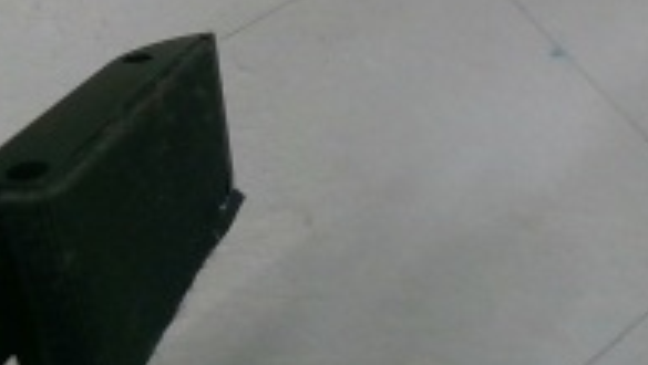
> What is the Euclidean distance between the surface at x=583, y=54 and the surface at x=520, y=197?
The distance separating the surface at x=583, y=54 and the surface at x=520, y=197 is roughly 36 millimeters.
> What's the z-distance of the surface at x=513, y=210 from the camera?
Looking through the camera, the surface at x=513, y=210 is about 131 millimeters away.
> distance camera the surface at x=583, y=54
The surface at x=583, y=54 has a depth from the camera of 143 millimeters.
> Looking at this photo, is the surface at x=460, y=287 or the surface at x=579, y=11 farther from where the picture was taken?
In terms of distance to the camera, between the surface at x=460, y=287 and the surface at x=579, y=11 the larger belongs to the surface at x=579, y=11.
